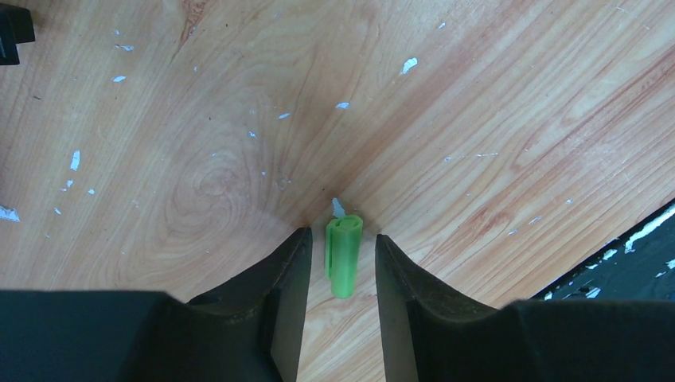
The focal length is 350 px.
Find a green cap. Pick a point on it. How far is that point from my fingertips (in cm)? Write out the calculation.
Where the fingertips would meet: pixel (341, 237), depth ≈ 14.9 cm
Green cap: pixel (345, 227), depth ≈ 14.1 cm
Ahead = object depth − fingertip depth = 14.1 − 14.9 = -0.8 cm
Right of the fingertips ≈ 0.2 cm
Down from the fingertips ≈ -0.5 cm
Straight-line distance = √(ahead² + right² + down²) = √((-0.8)² + 0.2² + (-0.5)²) = 1.0 cm
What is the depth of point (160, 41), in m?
0.107
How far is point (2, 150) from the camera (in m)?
0.121
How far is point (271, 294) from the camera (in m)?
0.076
